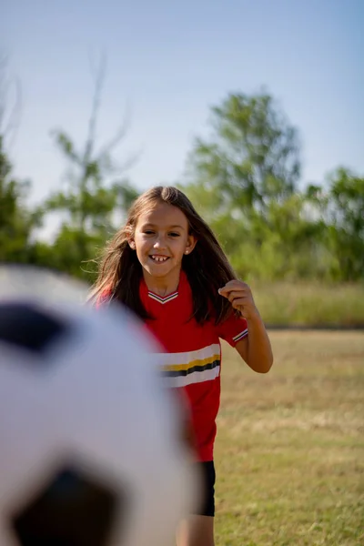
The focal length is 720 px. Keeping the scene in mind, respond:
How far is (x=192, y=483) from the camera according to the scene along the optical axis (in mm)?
2168

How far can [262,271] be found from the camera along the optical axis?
2858 cm

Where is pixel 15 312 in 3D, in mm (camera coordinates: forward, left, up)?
(1796, 413, -98)

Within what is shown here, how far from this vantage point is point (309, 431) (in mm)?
5391

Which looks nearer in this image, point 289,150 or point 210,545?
point 210,545

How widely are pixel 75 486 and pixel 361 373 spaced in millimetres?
7242

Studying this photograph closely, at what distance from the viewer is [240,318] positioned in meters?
2.58

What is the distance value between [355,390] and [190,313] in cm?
515

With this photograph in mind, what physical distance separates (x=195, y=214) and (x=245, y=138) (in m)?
34.6

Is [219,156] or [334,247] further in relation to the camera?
[219,156]

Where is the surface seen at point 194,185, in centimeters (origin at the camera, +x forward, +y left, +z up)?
(3509, -60, 426)

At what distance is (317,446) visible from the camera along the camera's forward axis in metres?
4.92

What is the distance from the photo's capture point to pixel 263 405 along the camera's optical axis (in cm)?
644

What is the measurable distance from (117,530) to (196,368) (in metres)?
0.78

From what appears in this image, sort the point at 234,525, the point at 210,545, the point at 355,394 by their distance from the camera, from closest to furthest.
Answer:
the point at 210,545 < the point at 234,525 < the point at 355,394

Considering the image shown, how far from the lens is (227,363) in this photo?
31.4 feet

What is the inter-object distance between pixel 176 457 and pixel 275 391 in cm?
549

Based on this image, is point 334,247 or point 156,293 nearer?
point 156,293

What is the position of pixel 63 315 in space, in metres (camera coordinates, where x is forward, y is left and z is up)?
(1.80, 0.30, -0.11)

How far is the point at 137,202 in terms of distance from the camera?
265 centimetres

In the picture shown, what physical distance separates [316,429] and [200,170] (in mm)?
30836

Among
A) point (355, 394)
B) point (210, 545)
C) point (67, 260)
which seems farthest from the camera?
point (67, 260)

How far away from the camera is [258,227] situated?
31078 millimetres
